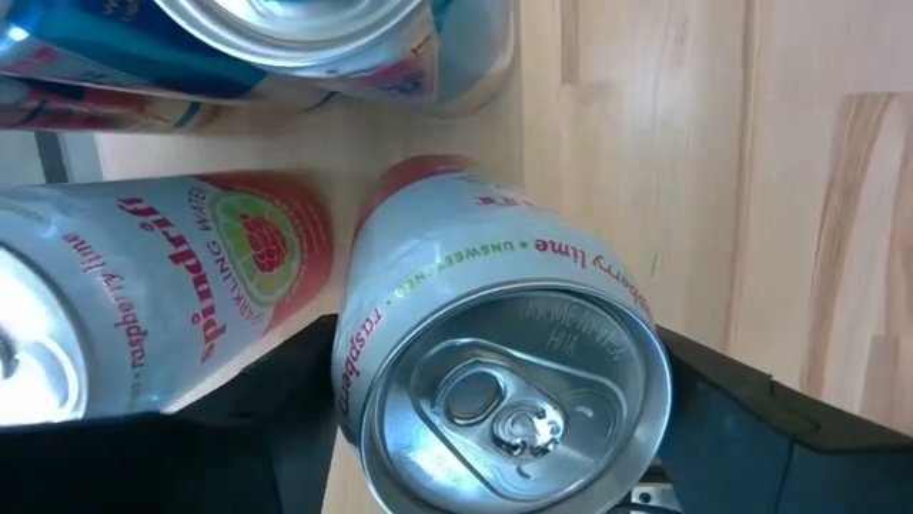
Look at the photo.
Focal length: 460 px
lateral move to align with the like can at (159, 287) = 80 mm left
up-down alignment to the like can at (159, 287), tool frame = 13 mm up
distance camera to the like can at (159, 287) = 107 mm
